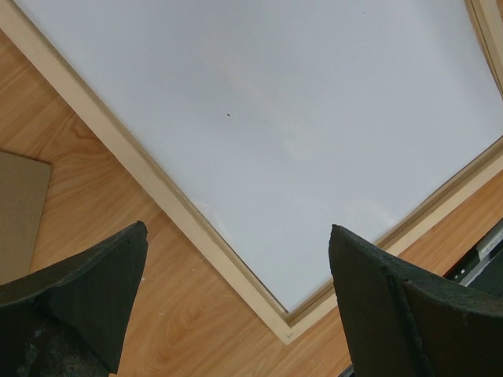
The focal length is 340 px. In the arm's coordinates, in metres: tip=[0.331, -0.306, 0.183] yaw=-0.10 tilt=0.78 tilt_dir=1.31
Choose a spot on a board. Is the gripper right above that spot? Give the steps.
Board: pixel (290, 301)
Spot straight below the gripper: (210, 191)
Offset right in the image ~ 0.081 m
Offset up in the image ~ -0.114 m
Image right, in the arm's axes = (cos(yaw), sin(yaw)) = (cos(-0.10), sin(-0.10)) = (0.995, -0.100)
Image up, in the arm's axes = (-sin(yaw), cos(yaw)) = (0.100, 0.995)
Move = offset right * image right + offset up * image up = 0.081 * (0.995, -0.100) + (-0.114) * (0.100, 0.995) = (0.069, -0.122) m
Target = tip + move = (0.331, -0.306) + (0.069, -0.122) = (0.400, -0.428) m
Distance to move = sqrt(0.069**2 + (-0.122)**2) = 0.140 m
Lined up (within 0.02 m)? 0.140 >= 0.02, so no
